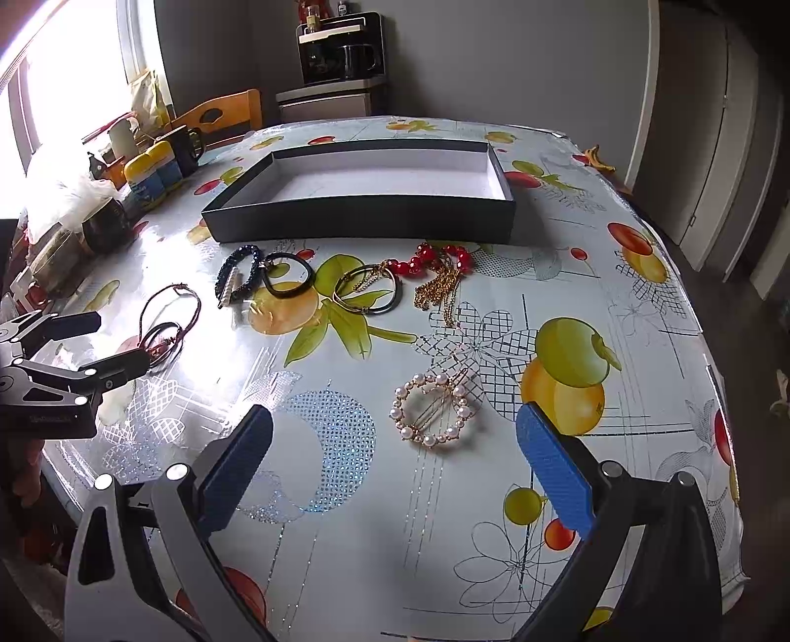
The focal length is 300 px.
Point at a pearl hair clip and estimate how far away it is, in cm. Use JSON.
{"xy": [440, 382], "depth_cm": 15.5}
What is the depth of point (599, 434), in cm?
13.2
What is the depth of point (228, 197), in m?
0.288
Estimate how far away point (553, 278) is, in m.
0.212
